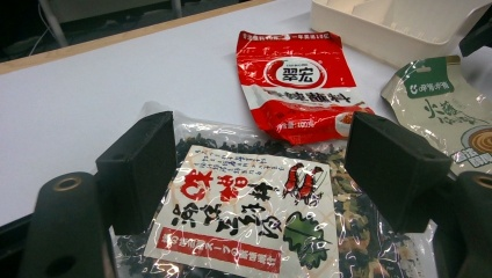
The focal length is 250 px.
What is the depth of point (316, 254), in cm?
15.5
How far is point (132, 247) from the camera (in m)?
0.160
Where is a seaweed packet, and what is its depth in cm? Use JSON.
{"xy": [297, 83], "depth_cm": 33.3}
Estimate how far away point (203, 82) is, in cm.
32.5
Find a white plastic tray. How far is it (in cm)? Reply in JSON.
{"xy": [366, 26], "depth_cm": 37.9}
